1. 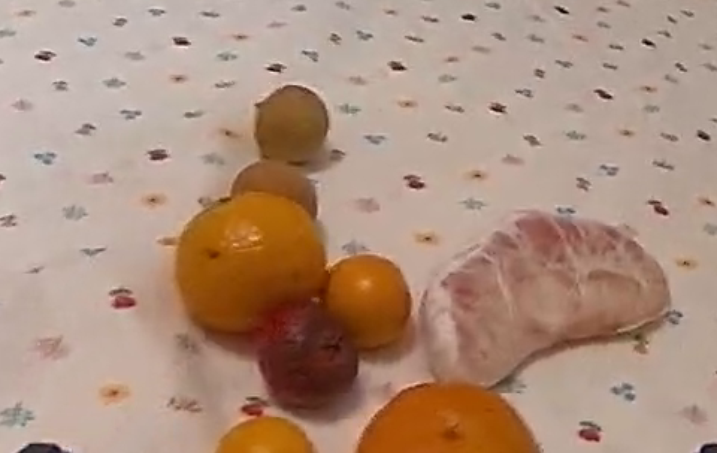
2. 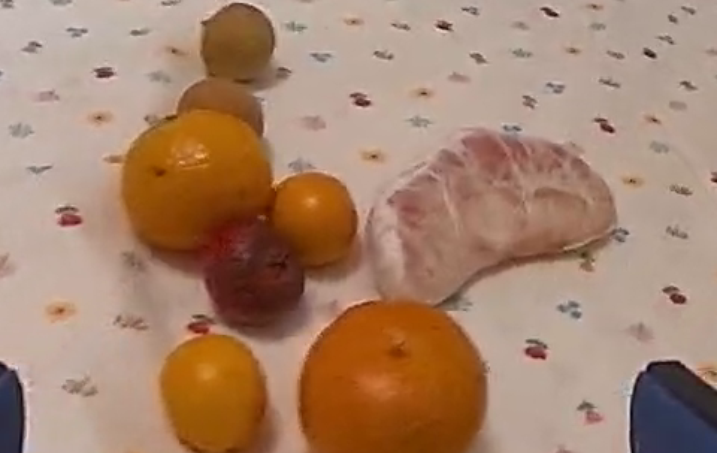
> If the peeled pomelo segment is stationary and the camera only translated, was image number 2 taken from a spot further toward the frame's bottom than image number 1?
Yes
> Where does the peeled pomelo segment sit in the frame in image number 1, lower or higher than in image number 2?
Lower
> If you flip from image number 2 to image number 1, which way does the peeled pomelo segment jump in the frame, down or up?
Down
